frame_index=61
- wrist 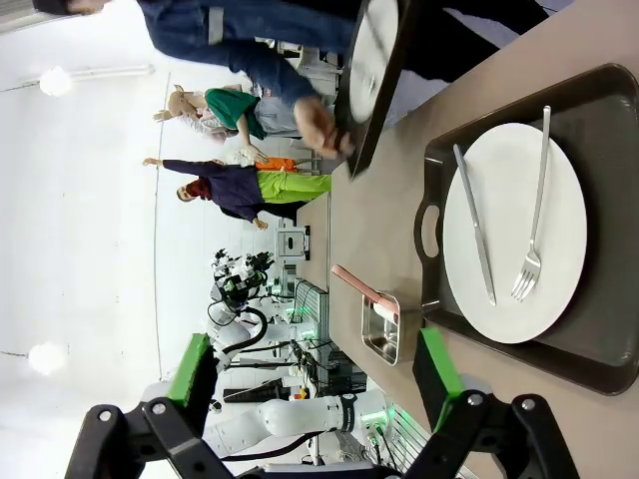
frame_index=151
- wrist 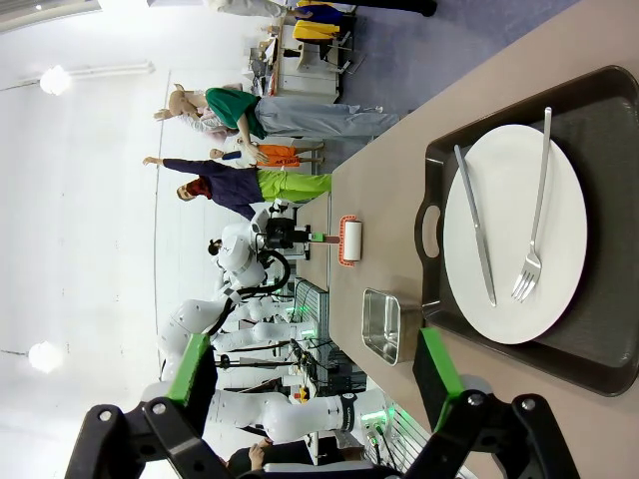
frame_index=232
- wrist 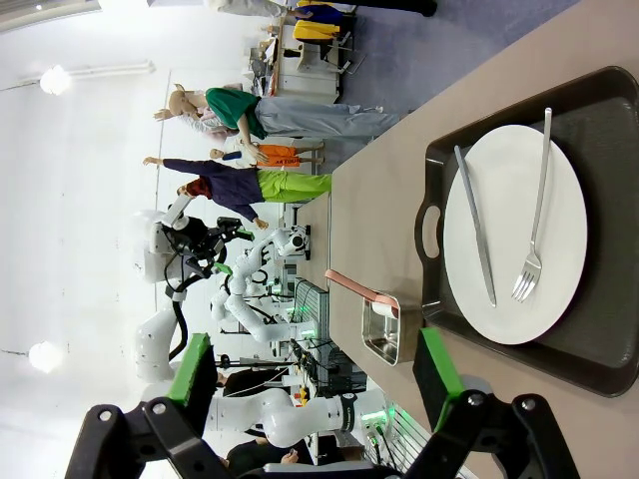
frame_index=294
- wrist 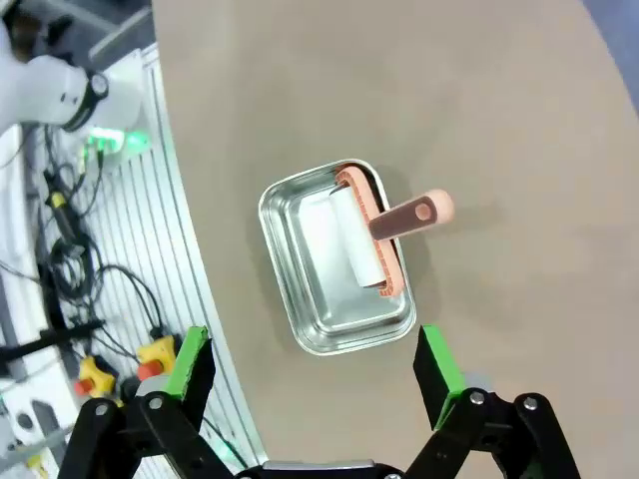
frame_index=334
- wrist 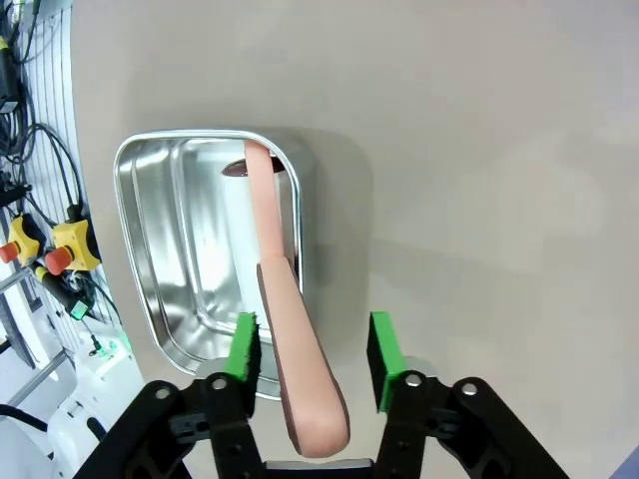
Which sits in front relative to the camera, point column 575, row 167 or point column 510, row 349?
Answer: Point column 575, row 167
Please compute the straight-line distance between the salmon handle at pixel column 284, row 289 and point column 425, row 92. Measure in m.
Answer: 0.13 metres
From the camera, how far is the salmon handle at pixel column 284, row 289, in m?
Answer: 0.16 metres
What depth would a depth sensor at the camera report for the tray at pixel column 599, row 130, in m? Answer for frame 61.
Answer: 0.27 metres
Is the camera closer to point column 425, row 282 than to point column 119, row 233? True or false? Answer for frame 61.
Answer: True
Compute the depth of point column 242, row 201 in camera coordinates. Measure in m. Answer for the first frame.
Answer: 3.62 metres
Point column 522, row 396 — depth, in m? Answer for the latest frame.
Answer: 0.25 metres
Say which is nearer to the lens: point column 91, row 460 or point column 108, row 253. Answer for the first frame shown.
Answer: Point column 91, row 460
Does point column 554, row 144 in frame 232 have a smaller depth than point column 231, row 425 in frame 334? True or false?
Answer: False
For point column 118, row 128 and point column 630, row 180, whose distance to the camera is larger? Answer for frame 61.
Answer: Point column 118, row 128
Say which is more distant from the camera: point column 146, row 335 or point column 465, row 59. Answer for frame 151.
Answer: Point column 146, row 335
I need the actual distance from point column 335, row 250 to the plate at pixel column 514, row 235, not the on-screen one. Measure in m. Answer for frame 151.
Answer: 0.83 metres
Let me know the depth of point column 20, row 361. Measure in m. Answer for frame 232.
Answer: 3.62 metres
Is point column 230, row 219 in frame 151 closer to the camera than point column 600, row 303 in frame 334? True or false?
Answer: False
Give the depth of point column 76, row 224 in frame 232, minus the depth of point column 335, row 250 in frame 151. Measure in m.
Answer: 2.81 metres
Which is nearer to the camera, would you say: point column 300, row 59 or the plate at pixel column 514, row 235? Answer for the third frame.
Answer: The plate at pixel column 514, row 235
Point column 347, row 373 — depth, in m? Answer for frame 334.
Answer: 0.29 metres
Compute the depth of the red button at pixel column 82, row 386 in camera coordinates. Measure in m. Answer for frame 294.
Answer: 0.61 metres
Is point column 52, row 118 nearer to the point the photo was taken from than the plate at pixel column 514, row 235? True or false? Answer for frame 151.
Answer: False
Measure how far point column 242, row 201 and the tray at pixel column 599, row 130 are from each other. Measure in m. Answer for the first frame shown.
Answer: 3.54 metres
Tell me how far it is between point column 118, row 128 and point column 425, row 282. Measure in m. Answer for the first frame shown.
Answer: 4.96 metres
